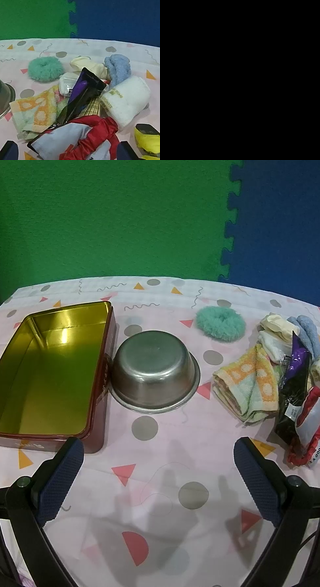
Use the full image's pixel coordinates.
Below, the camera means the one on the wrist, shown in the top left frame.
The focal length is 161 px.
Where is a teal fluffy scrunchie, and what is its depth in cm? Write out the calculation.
Position in the image: (44, 68)
Opposite edges: (27, 71), (64, 68)
Span in pixels = √((64 - 27)² + (71 - 68)²) = 37 px
Physical span ≈ 8.2 cm
Depth = focal length · physical span / span in pixels = 161 · 8.2 / 37 = 35.7 cm
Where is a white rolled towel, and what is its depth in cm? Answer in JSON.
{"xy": [127, 101], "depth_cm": 23.6}
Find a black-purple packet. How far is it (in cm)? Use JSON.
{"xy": [82, 93], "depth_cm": 23.9}
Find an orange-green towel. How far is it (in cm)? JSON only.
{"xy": [38, 111], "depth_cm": 25.3}
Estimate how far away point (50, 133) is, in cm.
18.7
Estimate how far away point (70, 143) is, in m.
0.187
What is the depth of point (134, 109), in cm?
23.8
